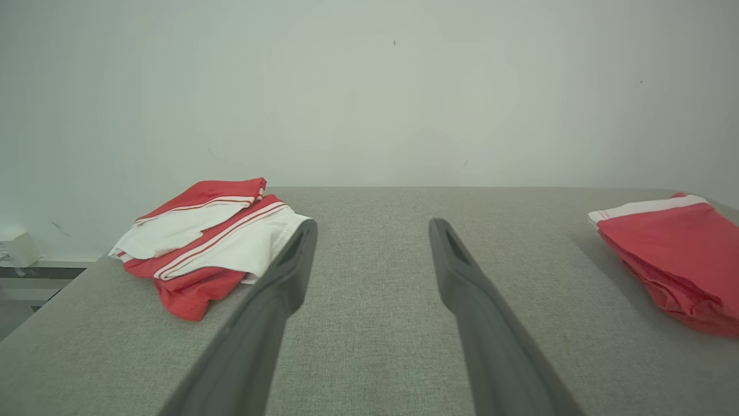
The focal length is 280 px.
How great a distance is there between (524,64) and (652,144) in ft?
1.366

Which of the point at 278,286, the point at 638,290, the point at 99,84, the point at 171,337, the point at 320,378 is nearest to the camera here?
the point at 278,286

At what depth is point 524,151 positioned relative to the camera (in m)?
0.667

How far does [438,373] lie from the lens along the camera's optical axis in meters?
0.205

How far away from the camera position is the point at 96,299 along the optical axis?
0.879 ft

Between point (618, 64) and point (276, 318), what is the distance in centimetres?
85.6

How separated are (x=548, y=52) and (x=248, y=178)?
28.35 inches

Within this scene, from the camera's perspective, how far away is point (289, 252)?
3.49 inches

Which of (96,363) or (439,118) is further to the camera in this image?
(439,118)

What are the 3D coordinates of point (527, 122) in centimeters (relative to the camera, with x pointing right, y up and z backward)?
(36.2, 22.8, -63.7)

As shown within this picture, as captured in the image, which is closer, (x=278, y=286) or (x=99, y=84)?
(x=278, y=286)

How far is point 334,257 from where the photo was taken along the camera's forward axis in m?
0.309

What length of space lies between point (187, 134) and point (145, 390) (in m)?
0.579

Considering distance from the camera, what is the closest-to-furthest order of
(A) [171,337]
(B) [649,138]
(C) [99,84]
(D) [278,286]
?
1. (D) [278,286]
2. (A) [171,337]
3. (C) [99,84]
4. (B) [649,138]

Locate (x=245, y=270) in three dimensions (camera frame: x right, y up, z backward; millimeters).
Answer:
(-116, -45, -254)

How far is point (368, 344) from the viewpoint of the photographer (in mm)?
224

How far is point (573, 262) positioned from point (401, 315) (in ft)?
0.696

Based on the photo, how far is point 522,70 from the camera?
0.588m

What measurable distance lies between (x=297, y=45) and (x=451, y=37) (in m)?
0.312

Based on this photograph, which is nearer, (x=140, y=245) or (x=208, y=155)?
(x=140, y=245)

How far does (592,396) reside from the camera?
7.53 inches

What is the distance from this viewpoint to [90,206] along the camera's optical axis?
67.1cm

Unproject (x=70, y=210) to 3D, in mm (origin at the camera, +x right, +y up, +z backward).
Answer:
(-771, 29, -672)
